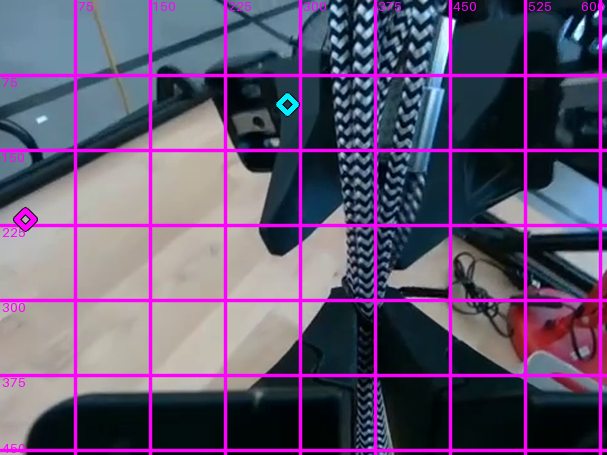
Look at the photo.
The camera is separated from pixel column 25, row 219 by 0.460 m.
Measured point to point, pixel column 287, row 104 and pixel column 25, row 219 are 0.429 m apart.
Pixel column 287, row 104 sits 0.153 m from the camera.
